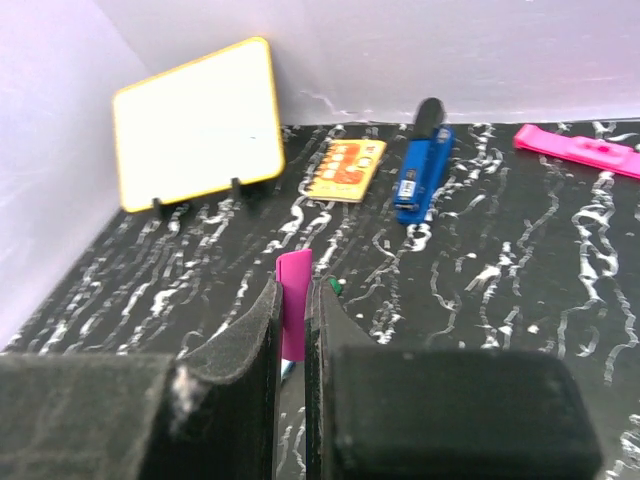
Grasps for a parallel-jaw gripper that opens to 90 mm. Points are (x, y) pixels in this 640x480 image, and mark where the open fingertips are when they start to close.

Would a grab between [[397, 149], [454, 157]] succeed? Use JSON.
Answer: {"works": true}

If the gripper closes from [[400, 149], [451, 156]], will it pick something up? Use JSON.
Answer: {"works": true}

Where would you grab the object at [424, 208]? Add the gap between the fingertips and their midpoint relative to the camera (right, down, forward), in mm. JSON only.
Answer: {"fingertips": [[396, 156], [454, 156]], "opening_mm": 69, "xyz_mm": [120, -101, 457]}

